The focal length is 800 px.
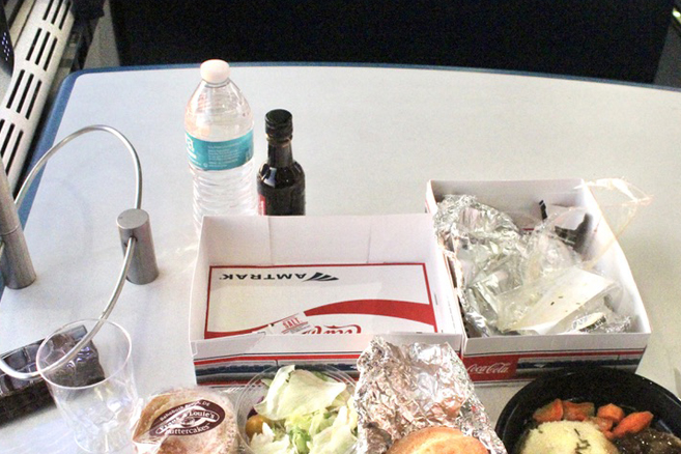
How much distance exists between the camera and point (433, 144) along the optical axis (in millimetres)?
1396

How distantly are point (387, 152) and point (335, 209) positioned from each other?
0.17 m

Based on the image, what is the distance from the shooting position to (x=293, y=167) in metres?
1.11

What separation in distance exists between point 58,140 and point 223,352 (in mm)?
619

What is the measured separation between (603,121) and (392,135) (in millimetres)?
391

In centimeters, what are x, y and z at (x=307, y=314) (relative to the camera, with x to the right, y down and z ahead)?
(-4, 11, 105)

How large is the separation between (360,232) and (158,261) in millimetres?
303

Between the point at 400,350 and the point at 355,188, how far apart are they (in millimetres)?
426

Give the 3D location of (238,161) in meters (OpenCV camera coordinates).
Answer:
(-0.14, -0.09, 1.10)

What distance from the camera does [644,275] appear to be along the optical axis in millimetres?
1154

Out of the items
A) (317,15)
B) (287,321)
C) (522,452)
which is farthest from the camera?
(317,15)

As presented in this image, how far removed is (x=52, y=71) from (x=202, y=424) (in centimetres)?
108

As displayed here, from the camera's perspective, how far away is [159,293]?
1.12 m

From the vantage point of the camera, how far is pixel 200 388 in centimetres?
95

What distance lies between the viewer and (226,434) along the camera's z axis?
882 mm

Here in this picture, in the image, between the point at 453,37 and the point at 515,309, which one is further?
the point at 453,37

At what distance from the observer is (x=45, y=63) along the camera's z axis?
169 cm

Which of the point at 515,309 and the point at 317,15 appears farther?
the point at 317,15

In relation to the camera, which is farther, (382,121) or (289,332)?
(382,121)

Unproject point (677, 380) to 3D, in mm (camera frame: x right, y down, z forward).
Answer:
(430, 196, 994)

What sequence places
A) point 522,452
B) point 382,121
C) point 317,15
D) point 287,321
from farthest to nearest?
1. point 317,15
2. point 382,121
3. point 287,321
4. point 522,452

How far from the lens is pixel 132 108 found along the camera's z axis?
56.9 inches

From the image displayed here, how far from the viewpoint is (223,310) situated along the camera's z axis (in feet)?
3.44
